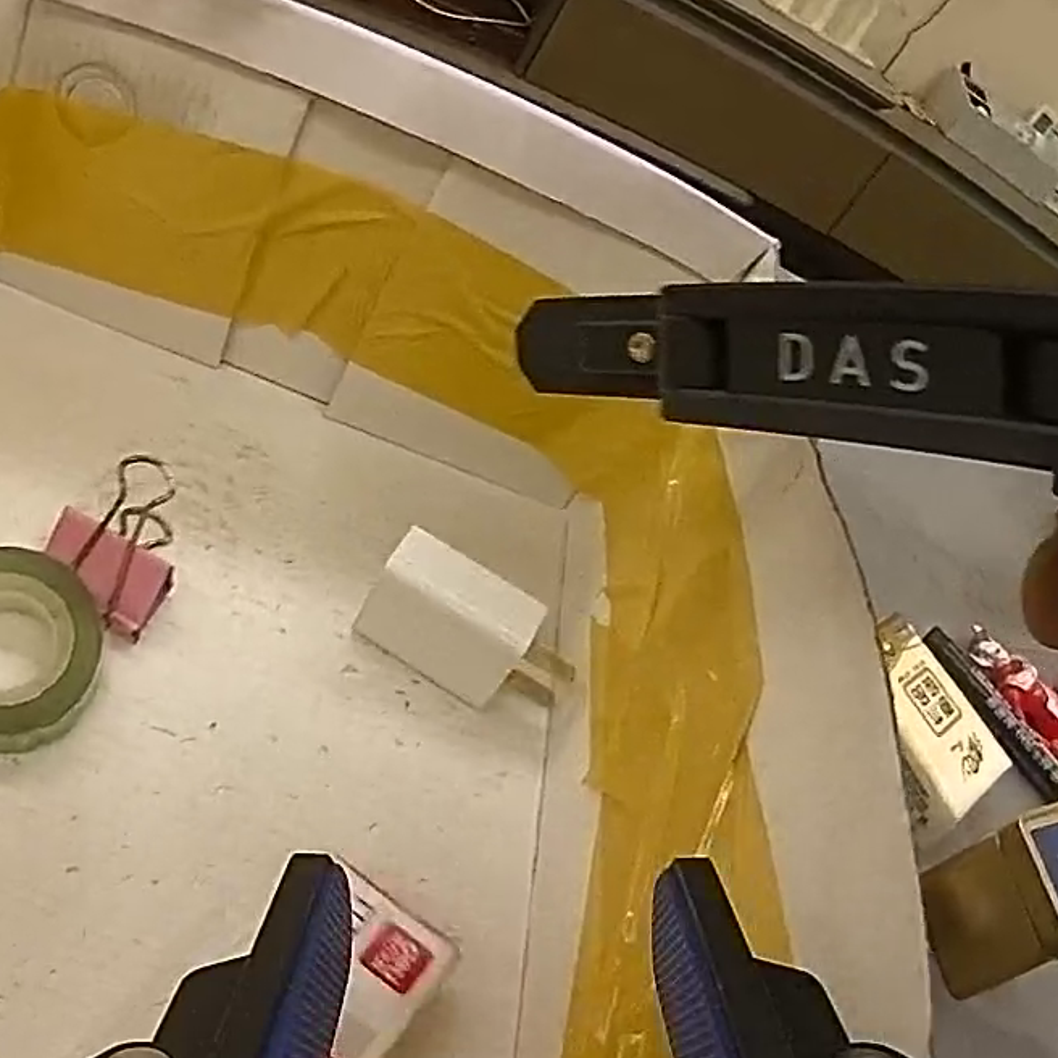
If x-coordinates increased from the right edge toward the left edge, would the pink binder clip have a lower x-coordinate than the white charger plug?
No

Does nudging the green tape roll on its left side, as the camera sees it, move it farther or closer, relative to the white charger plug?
Closer

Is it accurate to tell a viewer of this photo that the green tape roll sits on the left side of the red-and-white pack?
Yes

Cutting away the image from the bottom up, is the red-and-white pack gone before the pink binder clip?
Yes

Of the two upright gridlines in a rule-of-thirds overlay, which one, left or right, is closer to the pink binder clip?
Left

